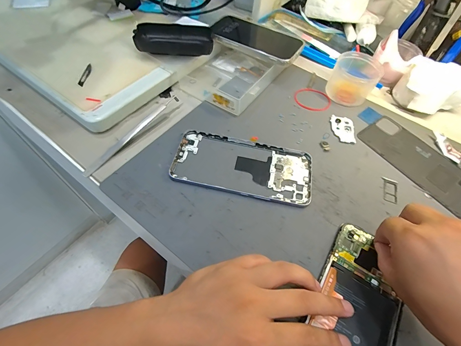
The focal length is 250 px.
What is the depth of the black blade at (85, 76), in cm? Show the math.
Edge pixels: (91, 65), (79, 85)
True size ≈ 3.2 cm
Size in pixels = √((91 − 79)² + (85 − 65)²) = 23 px
Distance = focal length × true size / size in pixels = 250 × 3.2 / 23 = 34.8 cm
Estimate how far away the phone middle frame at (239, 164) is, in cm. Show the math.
Edge pixels: (174, 155), (311, 182)
True size ≈ 16.6 cm
Size in pixels = √((311 − 174)² + (182 − 155)²) = 140 px
Distance = focal length × true size / size in pixels = 250 × 16.6 / 140 = 29.6 cm
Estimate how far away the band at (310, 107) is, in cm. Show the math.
Edge pixels: (294, 94), (330, 105)
True size ≈ 5.8 cm
Size in pixels = √((330 − 294)² + (105 − 94)²) = 38 px
Distance = focal length × true size / size in pixels = 250 × 5.8 / 38 = 38.2 cm
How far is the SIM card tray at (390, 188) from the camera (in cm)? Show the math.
Edge pixels: (389, 178), (389, 202)
True size ≈ 2.8 cm
Size in pixels = 202 − 178 = 24 px
Distance = focal length × true size / size in pixels = 250 × 2.8 / 24 = 29.2 cm
